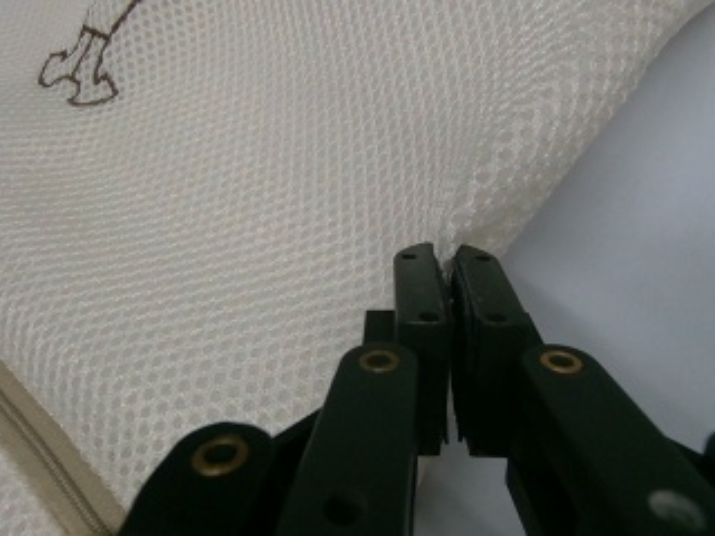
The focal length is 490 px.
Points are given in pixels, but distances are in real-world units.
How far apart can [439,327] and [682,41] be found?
13.0 cm

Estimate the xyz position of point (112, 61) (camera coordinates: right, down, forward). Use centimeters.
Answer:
(-10.1, -8.5, 20.9)

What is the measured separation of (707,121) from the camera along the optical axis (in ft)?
0.410

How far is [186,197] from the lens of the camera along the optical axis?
0.170 meters

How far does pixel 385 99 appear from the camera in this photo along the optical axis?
0.152 m

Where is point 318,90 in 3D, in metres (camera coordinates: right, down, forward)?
(-0.013, -0.060, 0.165)

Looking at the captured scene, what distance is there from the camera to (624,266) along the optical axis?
114mm

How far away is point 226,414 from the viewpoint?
0.381ft

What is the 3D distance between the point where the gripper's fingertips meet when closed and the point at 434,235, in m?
0.017

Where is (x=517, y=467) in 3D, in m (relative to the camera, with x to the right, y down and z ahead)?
(0.025, 0.031, 0.073)

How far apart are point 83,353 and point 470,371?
0.371 ft

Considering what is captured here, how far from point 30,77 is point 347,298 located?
196 millimetres

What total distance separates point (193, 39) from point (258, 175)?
0.243ft

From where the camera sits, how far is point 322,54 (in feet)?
0.549

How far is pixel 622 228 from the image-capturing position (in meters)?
0.118

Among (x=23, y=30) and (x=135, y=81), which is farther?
(x=23, y=30)

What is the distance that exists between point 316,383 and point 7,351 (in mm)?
103

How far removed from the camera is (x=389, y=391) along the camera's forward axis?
0.065 meters

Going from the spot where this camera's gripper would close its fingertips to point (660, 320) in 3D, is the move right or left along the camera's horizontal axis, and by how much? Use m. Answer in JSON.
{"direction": "right", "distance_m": 0.052}

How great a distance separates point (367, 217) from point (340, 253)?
1.3 centimetres

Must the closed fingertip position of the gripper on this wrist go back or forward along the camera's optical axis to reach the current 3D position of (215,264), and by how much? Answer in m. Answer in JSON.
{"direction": "forward", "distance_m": 0.040}

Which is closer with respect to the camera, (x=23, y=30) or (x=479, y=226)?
(x=479, y=226)

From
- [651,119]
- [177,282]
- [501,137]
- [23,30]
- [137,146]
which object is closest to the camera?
[501,137]

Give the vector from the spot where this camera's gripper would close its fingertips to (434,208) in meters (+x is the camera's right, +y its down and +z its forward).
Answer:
(0.002, -0.024, 0.015)

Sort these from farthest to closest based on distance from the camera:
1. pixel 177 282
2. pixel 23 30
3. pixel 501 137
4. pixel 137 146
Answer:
1. pixel 23 30
2. pixel 137 146
3. pixel 177 282
4. pixel 501 137

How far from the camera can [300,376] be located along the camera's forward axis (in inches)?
4.65

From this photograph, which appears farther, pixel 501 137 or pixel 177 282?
pixel 177 282
